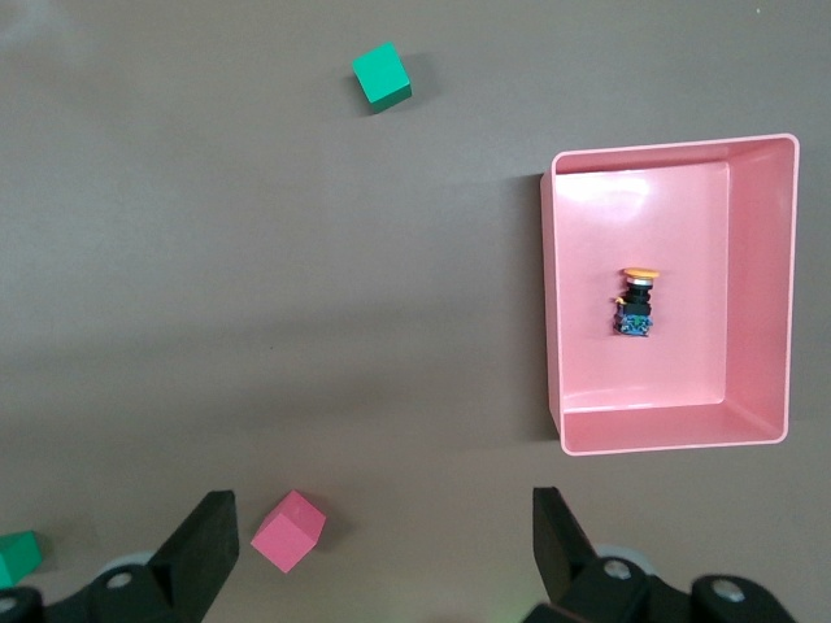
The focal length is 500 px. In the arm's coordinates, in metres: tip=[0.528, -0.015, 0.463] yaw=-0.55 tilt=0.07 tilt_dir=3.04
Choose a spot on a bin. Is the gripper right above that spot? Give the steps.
Bin: at (556, 299)
Spot straight below the gripper: (429, 306)
Error right in the picture ≈ 0.135 m
Error up in the picture ≈ 0.019 m
Picture right, in the arm's axes = (cos(yaw), sin(yaw)) = (cos(-0.55), sin(-0.55)) = (0.853, -0.523)
Picture up, in the arm's axes = (-sin(yaw), cos(yaw)) = (0.523, 0.853)
Move = error right × picture right + error up × picture up = 0.135 × (0.853, -0.523) + 0.019 × (0.523, 0.853) = (0.125, -0.054) m
New position = tip + move = (0.528, -0.015) + (0.125, -0.054) = (0.653, -0.069) m
Distance to move = √(0.125² + (-0.054)²) = 0.136 m
Lined up (within 0.02 m)? 0.136 ≥ 0.02, so no
